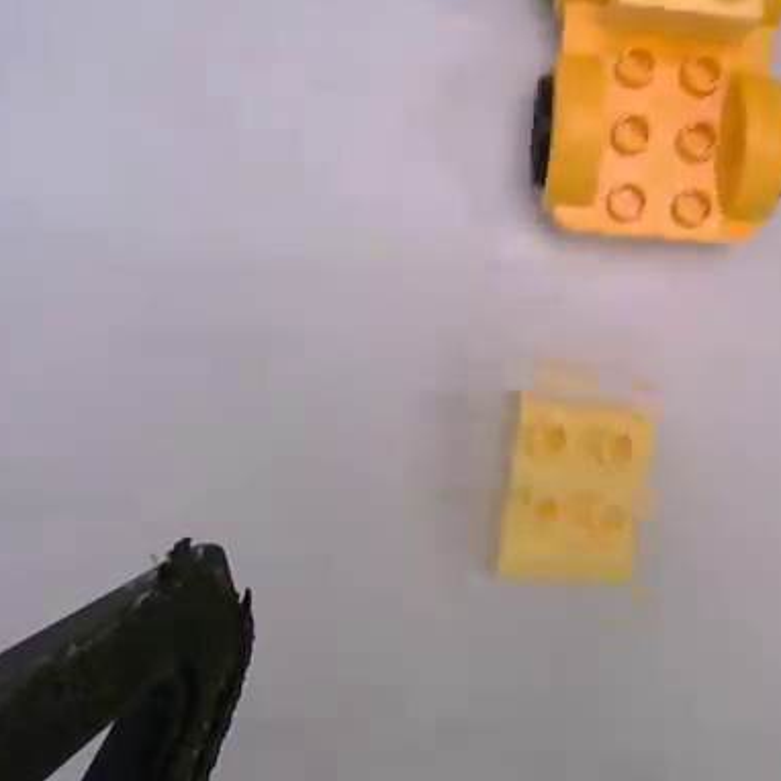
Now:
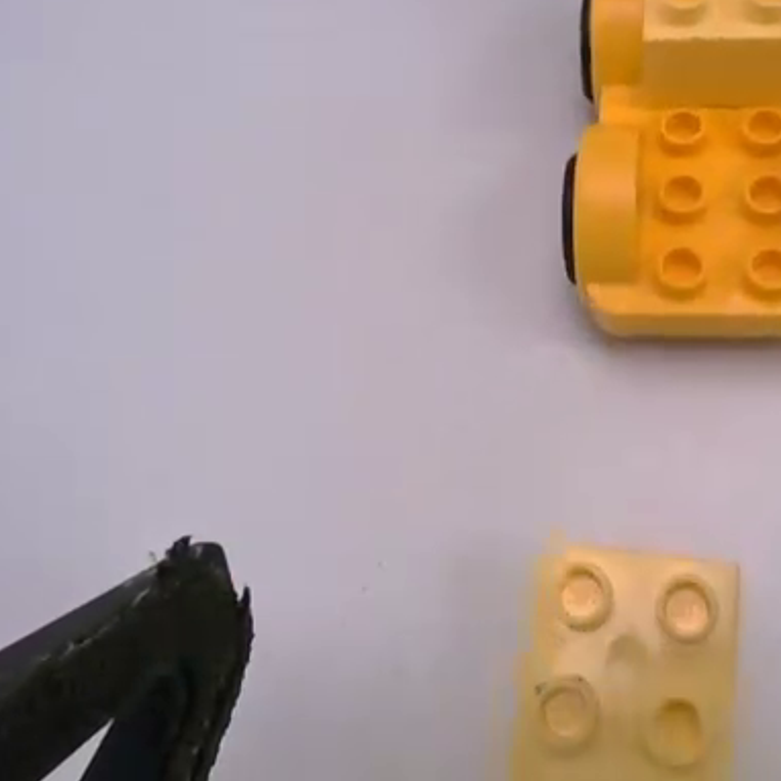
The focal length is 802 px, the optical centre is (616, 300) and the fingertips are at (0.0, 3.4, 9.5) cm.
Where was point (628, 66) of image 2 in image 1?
out of view
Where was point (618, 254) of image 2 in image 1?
[581, 182]
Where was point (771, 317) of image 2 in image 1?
[690, 239]
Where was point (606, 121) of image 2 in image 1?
[575, 46]
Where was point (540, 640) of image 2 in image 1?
[525, 470]
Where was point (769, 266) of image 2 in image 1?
[694, 203]
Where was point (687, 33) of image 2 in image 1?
[659, 1]
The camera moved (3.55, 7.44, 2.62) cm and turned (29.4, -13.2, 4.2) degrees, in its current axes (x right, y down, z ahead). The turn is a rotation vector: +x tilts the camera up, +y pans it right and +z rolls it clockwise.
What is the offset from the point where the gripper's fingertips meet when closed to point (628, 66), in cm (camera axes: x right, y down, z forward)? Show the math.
In image 1: out of view, so can't triangulate
Depth ≈ 16.5 cm
Right of the camera = (x − centre x) × depth / focal length = (628 − 616) × 16.5 / 802 = 0.2 cm
Down from the camera = (y − centre y) × depth / focal length = (66 − 300) × 16.5 / 802 = -4.8 cm
From the fingertips = (right, down, depth) − fingertips = (0.2, -4.8, 16.5) − (0.0, 3.4, 9.5) = (0.2, -8.2, 7.0) cm
Between the fingers? no
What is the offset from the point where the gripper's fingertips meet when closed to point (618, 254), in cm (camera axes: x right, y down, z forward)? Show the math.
In image 1: (581, 182)
Lens distortion: small
With the camera's turn undone = (581, 182) rotated by (-29.4, 13.2, -4.2) degrees = (782, 607)
Disparity in y = 607 − 254 = 353 px
Pixels from centre = 607 − 300 = 307 px
Depth = (focal length × move down − pixels from centre × move ahead) / disparity = (802 × 7.44 − 307 × 2.62) / 353 = (5966.88 − 804.34) / 353 = 5162.54 / 353 = 14.6 cm
Right of the camera = (x − centre x) × depth / focal length = (618 − 616) × 14.6 / 802 = 0.0 cm
Down from the camera = (y − centre y) × depth / focal length = (254 − 300) × 14.6 / 802 = -0.8 cm
From the fingertips = (right, down, depth) − fingertips = (0.0, -0.8, 14.6) − (0.0, 3.4, 9.5) = (0.0, -4.2, 5.1) cm
Between the fingers? no
